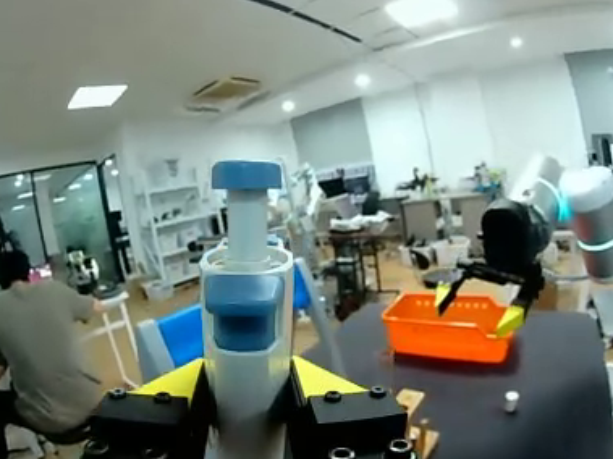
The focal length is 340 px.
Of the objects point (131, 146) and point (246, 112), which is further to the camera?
point (246, 112)

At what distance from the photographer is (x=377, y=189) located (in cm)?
590.7

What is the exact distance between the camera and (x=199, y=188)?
16.858 ft

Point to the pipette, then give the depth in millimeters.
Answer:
[245,364], 78 millimeters

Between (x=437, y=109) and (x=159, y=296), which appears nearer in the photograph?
(x=159, y=296)

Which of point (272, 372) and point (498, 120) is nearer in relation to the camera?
point (272, 372)

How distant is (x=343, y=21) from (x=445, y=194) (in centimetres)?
243.3

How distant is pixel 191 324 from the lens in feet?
1.27

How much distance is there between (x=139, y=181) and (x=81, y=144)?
5.547ft

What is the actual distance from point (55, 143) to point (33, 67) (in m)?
2.76

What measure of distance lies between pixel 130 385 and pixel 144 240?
9.845 feet

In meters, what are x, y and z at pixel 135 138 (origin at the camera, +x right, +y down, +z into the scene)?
(-2.447, -1.358, 4.427)

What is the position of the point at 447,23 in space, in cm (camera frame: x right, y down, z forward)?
(162.1, -218.4, 301.3)

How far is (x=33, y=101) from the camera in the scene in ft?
8.41

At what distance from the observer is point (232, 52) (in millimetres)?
3082

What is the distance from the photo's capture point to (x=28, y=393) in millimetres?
877

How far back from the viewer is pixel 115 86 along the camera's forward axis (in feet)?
9.95

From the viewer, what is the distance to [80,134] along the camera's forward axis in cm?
423.0
